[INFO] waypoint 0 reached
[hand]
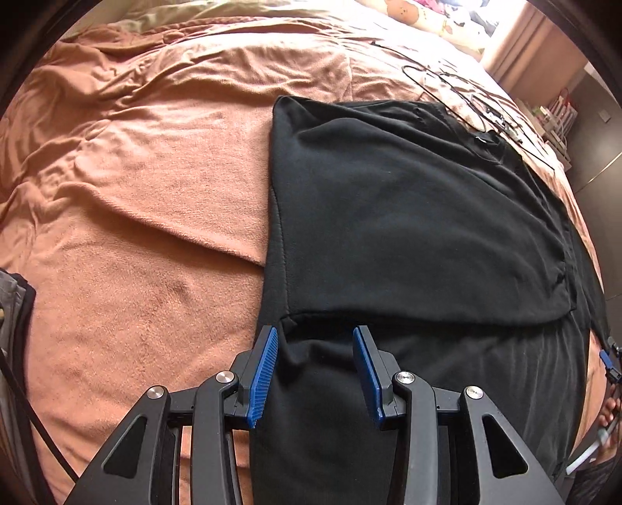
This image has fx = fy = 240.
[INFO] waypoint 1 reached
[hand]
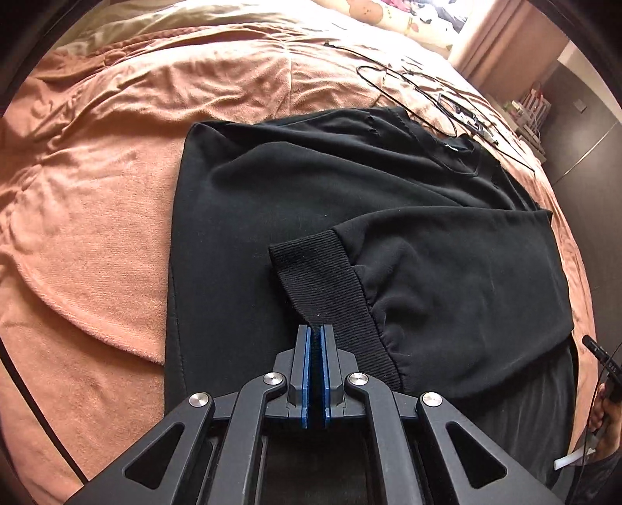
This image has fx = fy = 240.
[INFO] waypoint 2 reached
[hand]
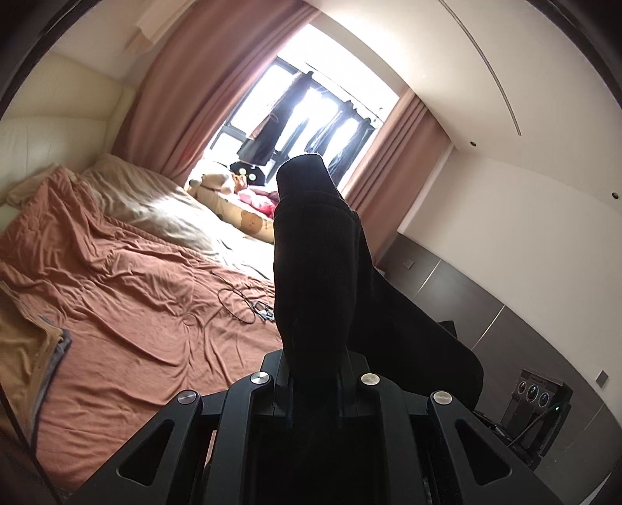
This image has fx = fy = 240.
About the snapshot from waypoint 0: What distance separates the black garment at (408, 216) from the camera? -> Close to 0.204 m.
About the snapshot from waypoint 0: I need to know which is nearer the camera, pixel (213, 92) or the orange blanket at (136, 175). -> The closer one is the orange blanket at (136, 175).
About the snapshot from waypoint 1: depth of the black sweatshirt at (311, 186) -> Around 0.184 m.
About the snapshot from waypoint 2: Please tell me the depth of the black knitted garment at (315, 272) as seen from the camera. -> Close to 0.081 m.
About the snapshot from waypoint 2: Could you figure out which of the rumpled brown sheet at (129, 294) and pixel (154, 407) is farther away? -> Farther: the rumpled brown sheet at (129, 294)
